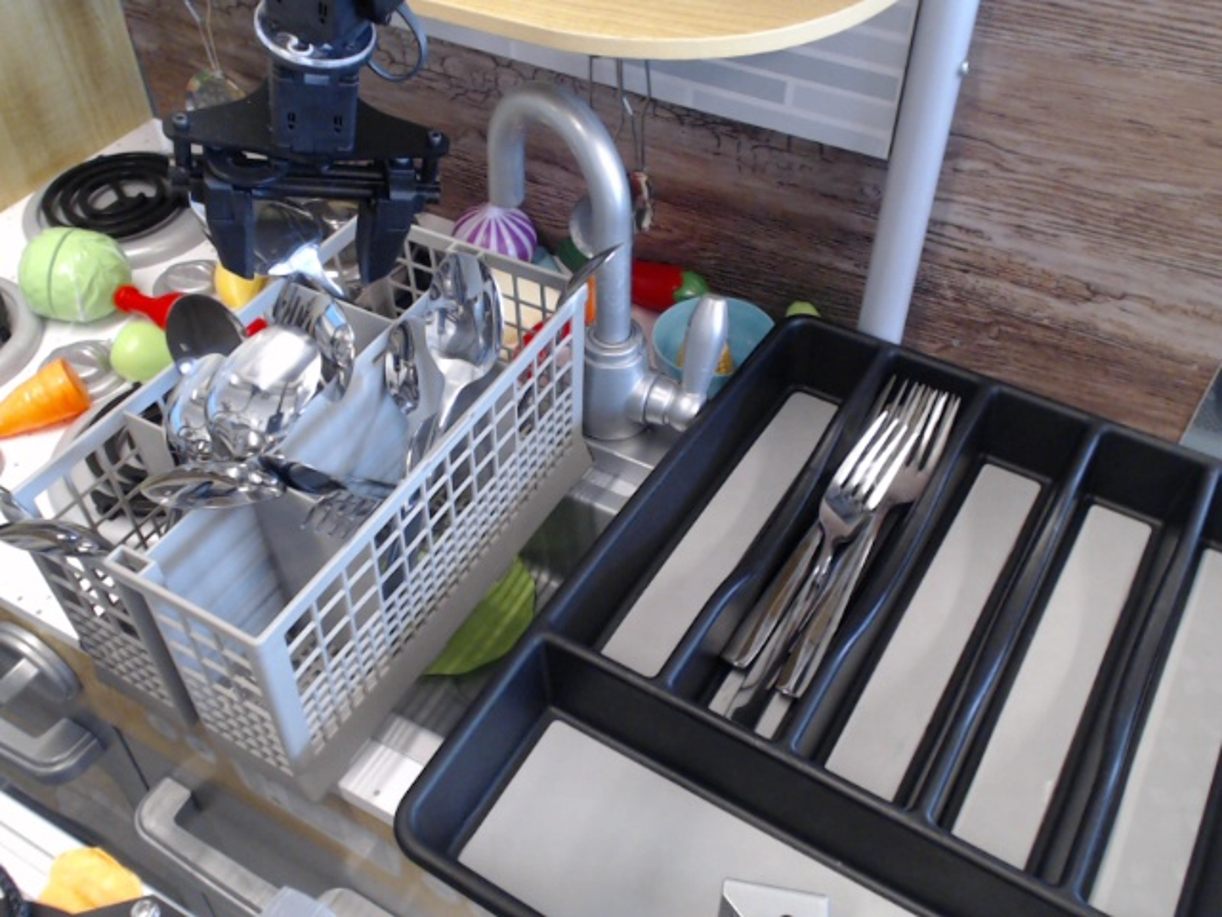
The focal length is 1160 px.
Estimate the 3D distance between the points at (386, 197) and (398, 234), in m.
0.019
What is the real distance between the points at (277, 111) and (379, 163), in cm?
5.5
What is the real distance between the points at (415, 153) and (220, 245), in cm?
8.4
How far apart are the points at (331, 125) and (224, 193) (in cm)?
4.9
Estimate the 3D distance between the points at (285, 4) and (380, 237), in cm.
10.2
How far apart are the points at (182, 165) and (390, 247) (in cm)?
8.3
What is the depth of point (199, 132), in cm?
41.6
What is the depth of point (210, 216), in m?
0.436
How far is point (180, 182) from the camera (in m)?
0.432
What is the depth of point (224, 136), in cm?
41.8
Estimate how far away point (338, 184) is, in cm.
44.7
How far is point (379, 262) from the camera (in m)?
0.473
